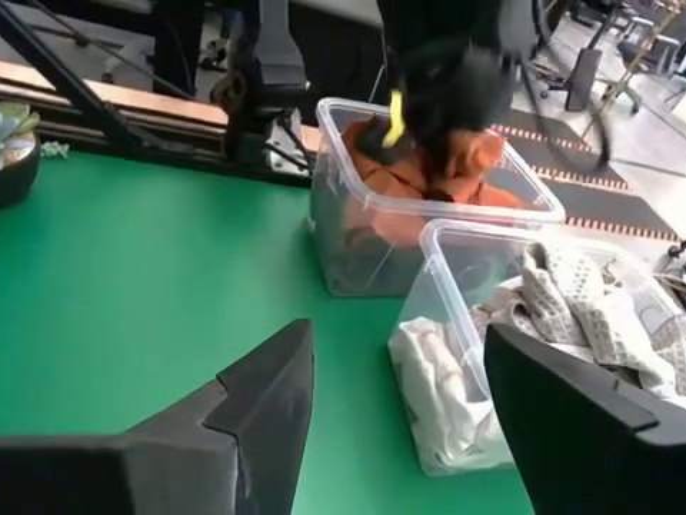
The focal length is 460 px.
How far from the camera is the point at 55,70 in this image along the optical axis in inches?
18.16

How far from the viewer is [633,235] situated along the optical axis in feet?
9.145

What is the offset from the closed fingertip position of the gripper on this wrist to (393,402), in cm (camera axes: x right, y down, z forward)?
(2.8, 10.1, 27.5)

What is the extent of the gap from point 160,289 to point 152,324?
0.122 feet

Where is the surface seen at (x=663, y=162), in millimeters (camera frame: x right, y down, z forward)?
(2724, -807, 3839)

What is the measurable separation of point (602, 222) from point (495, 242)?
2.810m

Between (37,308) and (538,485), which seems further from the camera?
(37,308)

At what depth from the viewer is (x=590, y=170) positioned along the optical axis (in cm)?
336.0

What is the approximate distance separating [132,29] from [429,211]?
2.089 ft

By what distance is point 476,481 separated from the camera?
35.6 cm

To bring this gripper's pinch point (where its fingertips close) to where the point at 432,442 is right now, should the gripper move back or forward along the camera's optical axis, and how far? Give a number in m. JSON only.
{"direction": "forward", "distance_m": 0.226}

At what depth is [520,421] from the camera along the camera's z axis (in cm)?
8.8

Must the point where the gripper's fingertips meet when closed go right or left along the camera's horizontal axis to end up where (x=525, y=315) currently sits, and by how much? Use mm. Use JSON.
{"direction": "right", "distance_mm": 121}

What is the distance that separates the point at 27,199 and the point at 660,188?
13.404 feet

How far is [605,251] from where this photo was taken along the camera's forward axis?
0.383 metres

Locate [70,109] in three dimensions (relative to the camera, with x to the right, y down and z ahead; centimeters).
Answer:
(-30.1, -16.3, 51.9)

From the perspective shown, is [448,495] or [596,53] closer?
[448,495]

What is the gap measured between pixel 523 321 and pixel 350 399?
0.148m

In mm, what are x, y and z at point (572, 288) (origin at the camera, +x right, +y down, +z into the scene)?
(164, 22, 327)

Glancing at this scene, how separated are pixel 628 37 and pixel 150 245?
5.683m

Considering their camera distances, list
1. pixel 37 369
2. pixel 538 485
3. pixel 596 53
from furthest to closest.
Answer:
pixel 596 53 > pixel 37 369 > pixel 538 485

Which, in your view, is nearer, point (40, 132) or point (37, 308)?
point (37, 308)

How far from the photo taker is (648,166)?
3.696 metres

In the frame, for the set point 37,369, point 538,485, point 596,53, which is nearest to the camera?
point 538,485

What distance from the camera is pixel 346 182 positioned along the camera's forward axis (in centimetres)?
38.3

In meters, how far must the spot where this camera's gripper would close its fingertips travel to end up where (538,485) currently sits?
0.041

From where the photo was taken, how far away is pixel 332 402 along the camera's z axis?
367 mm
